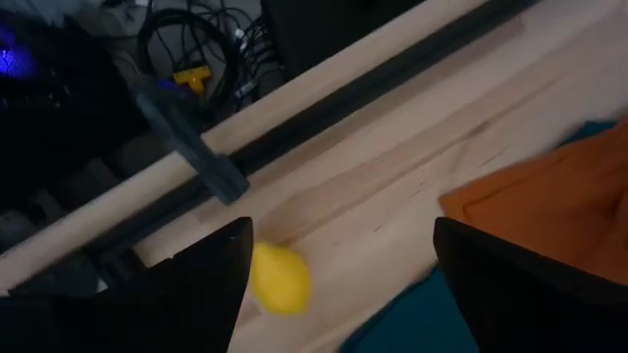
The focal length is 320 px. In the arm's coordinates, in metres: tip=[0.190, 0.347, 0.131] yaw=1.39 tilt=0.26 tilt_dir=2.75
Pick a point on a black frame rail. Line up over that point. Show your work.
Black frame rail: at (324, 124)
Going straight down, the gripper lands at: (320, 186)
Gap right in the picture ≈ 0.003 m
Gap up in the picture ≈ 0.047 m
Picture right, in the arm's axes = (cos(yaw), sin(yaw)) = (cos(1.39), sin(1.39)) = (0.180, 0.984)
Picture up, in the arm's axes = (-sin(yaw), cos(yaw)) = (-0.984, 0.180)
Move = gap right × picture right + gap up × picture up = 0.003 × (0.180, 0.984) + 0.047 × (-0.984, 0.180) = (-0.046, 0.011) m
Goal = tip + move = (0.190, 0.347) + (-0.046, 0.011) = (0.144, 0.358) m
Distance to move = √((-0.046)² + 0.011²) = 0.047 m
Lined up before moving (within 0.02 m)? 0.047 ≥ 0.02, so no
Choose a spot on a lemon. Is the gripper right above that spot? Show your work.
Lemon: at (282, 279)
Going straight down, the gripper lands at: (320, 186)
Gap right in the picture ≈ -0.029 m
Gap up in the picture ≈ -0.067 m
Picture right, in the arm's axes = (cos(yaw), sin(yaw)) = (cos(1.39), sin(1.39)) = (0.180, 0.984)
Picture up, in the arm's axes = (-sin(yaw), cos(yaw)) = (-0.984, 0.180)
Move = gap right × picture right + gap up × picture up = -0.029 × (0.180, 0.984) + (-0.067) × (-0.984, 0.180) = (0.061, -0.041) m
Goal = tip + move = (0.190, 0.347) + (0.061, -0.041) = (0.251, 0.306) m
Distance to move = √(0.061² + (-0.041)²) = 0.073 m
Lined up (within 0.02 m)? 0.073 ≥ 0.02, so no
